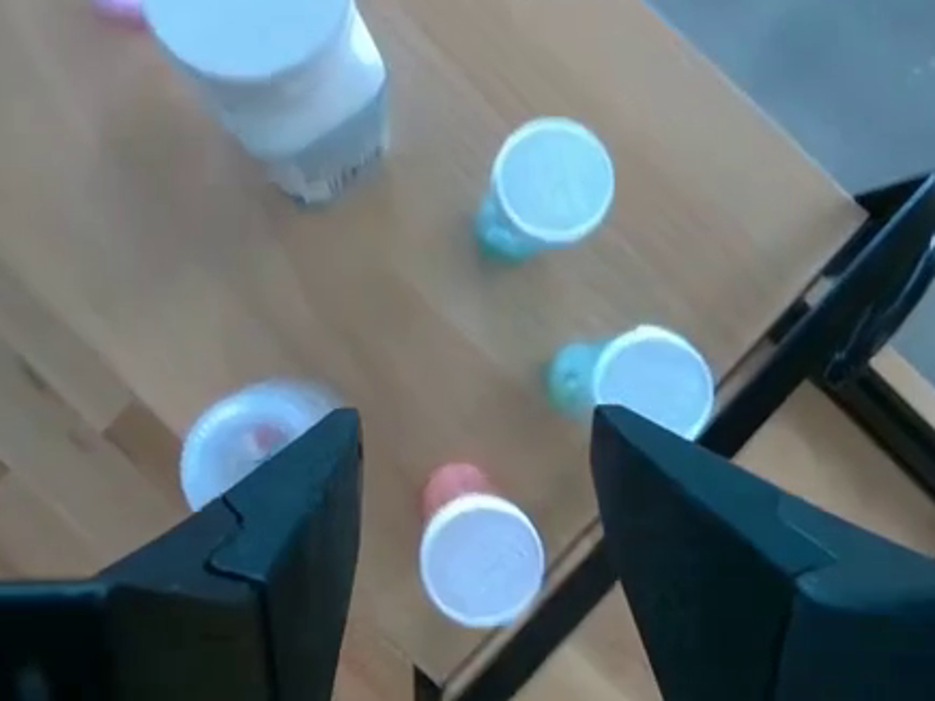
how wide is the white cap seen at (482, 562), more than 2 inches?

No.

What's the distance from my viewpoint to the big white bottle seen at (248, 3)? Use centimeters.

Somewhere near 12.7 centimeters.

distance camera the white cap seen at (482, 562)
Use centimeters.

Roughly 14.5 centimeters.

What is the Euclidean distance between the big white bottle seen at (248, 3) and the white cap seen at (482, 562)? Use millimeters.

Just about 119 millimeters.

